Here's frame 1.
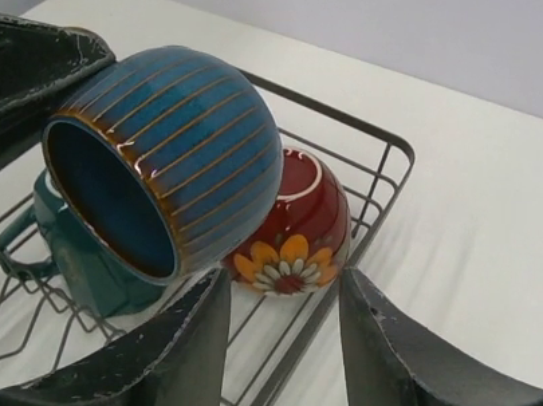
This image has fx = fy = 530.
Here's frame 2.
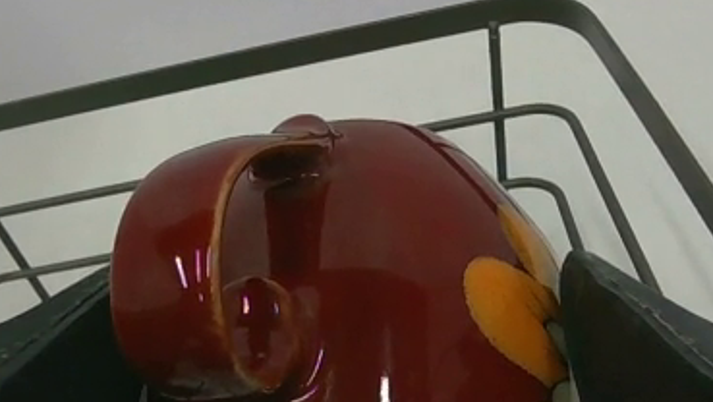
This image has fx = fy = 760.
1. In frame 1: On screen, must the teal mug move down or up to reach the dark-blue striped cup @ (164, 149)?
up
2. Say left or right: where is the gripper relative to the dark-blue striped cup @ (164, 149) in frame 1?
right
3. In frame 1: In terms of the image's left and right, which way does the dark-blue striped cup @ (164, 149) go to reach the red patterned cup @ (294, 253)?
right
